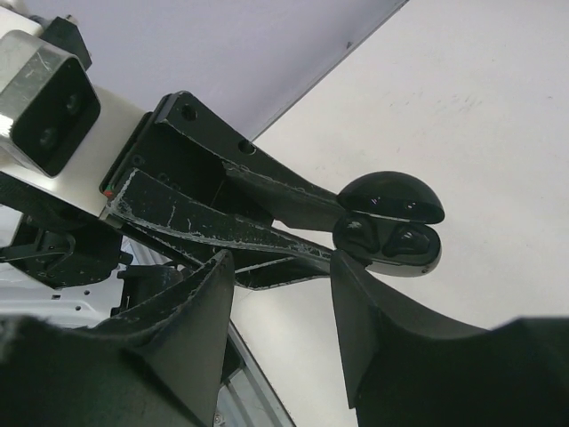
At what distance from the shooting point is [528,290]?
36.1 cm

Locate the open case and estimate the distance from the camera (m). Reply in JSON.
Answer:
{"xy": [396, 253], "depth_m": 0.149}

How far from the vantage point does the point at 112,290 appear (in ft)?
1.27

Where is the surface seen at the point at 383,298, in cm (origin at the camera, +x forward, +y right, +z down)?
(9.1, 2.6, 2.2)

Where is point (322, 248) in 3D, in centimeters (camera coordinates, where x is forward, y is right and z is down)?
(16.7, 1.7, 1.6)

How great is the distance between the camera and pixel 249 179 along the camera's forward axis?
0.18 metres

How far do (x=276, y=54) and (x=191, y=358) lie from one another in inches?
27.47

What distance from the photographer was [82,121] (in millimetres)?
150

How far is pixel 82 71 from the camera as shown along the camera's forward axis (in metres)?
0.14

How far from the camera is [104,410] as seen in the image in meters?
0.05

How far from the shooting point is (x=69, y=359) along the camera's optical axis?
4.1 cm

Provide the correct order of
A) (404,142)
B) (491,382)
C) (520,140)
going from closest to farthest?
(491,382)
(520,140)
(404,142)

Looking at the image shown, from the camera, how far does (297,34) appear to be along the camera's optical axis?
0.68 metres

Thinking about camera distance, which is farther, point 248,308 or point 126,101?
point 248,308

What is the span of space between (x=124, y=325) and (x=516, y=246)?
16.95 inches

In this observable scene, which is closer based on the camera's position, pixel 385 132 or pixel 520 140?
pixel 520 140

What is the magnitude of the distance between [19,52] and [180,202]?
0.08 meters

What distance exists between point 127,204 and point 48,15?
19.00 inches
